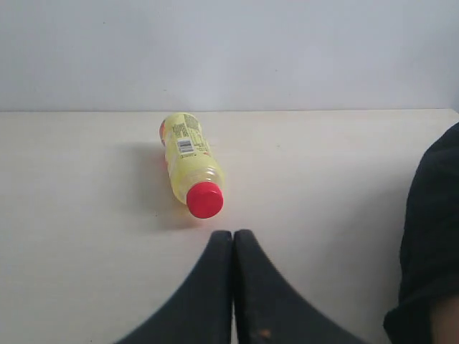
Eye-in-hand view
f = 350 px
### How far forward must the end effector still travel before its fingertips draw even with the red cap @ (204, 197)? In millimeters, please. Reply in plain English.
The along-axis distance from the fingertips to the red cap @ (204, 197) works out to 234 millimeters.

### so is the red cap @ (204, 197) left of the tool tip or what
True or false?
true

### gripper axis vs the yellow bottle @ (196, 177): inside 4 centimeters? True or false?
false

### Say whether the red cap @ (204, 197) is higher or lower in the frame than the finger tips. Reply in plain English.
The red cap @ (204, 197) is higher in the frame.

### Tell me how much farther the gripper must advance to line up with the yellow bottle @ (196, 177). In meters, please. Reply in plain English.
Measured along the approach axis, the fingertips are short of the yellow bottle @ (196, 177) by 0.254 meters.

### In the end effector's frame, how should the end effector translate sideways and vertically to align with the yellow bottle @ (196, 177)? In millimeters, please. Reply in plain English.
The sideways and vertical offset from the gripper's axis to the yellow bottle @ (196, 177) is 33 millimeters to the left and 81 millimeters down.

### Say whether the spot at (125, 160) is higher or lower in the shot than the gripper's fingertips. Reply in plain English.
In the shot, the spot at (125, 160) appears higher than the gripper's fingertips.

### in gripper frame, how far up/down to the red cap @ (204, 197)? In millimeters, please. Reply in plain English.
The up/down move of the end effector in its own frame that lines it up with the red cap @ (204, 197) is 95 millimeters down.

